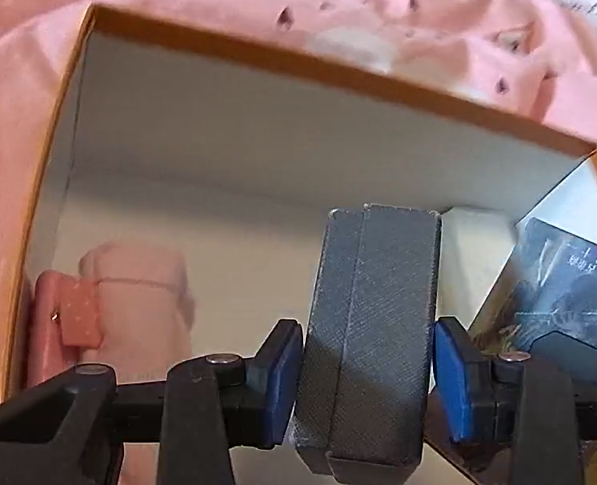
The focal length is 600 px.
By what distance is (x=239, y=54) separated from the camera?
0.259 m

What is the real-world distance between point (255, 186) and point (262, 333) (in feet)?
0.284

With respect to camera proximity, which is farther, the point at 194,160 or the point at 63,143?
the point at 194,160

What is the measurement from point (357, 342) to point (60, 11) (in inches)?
12.31

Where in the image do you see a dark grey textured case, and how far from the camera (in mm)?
(371, 337), 147 mm

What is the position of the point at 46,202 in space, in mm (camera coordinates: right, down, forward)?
(-95, -13, 209)

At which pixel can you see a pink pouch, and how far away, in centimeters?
(131, 305), 20.2 centimeters

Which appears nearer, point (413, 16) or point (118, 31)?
point (118, 31)

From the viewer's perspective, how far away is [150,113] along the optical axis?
28.7 cm

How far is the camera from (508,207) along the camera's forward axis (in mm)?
377

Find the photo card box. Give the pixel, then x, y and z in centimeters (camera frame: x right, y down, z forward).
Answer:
[590,297], at (8.9, 1.8, 16.8)

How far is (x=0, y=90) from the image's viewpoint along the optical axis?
30.4 cm

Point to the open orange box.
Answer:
(339, 61)

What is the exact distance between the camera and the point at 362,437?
13.1cm

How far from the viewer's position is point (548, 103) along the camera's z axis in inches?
19.05

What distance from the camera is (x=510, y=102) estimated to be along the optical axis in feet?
1.477

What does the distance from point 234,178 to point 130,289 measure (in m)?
0.147

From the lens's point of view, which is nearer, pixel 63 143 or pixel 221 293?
pixel 63 143

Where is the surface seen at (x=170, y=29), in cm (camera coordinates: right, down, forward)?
(-5.7, -9.1, 24.3)

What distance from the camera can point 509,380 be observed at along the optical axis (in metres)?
0.103

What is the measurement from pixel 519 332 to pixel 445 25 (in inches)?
16.64
